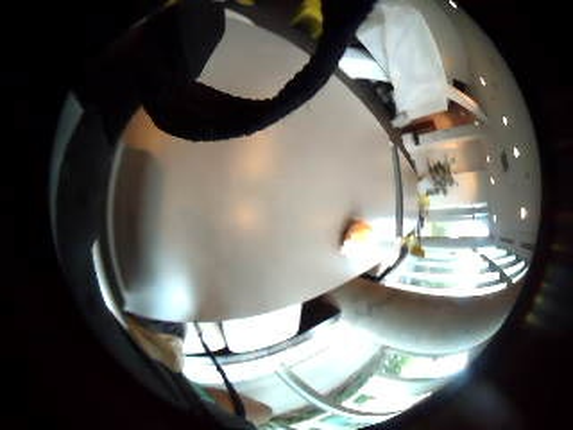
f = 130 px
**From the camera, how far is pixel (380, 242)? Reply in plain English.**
Estimated at 444 mm.

